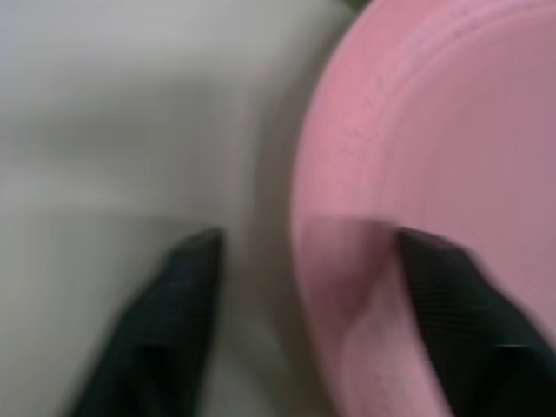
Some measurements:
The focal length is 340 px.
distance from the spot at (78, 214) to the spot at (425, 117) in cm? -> The distance is about 11.3 centimeters.
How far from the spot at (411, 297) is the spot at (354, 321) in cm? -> Best guess: 1.6 centimeters.
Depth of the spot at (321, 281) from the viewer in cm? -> Approximately 9.4 centimeters.
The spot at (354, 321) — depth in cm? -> I'd estimate 9.3 centimeters.
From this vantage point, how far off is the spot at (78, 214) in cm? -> Maybe 9.3 centimeters.
